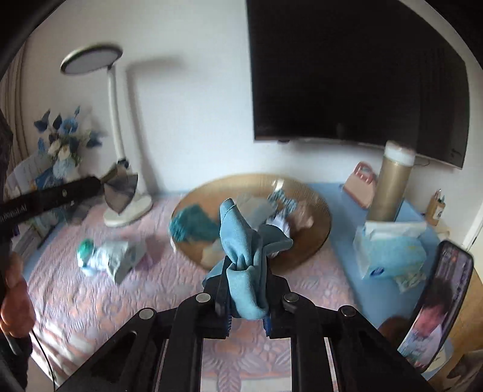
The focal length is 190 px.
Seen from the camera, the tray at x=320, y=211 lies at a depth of 0.30 metres.
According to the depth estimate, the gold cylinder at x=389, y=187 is 0.28 metres from the camera.
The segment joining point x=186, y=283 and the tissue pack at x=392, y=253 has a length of 0.35 metres.
